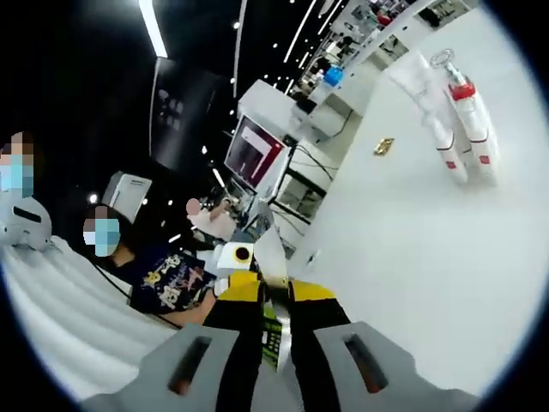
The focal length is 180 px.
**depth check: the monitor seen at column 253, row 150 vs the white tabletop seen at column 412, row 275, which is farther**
The monitor is the farther one.

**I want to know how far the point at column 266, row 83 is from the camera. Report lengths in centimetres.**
Its depth is about 433 cm.

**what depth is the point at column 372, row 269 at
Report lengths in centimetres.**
About 27 cm.

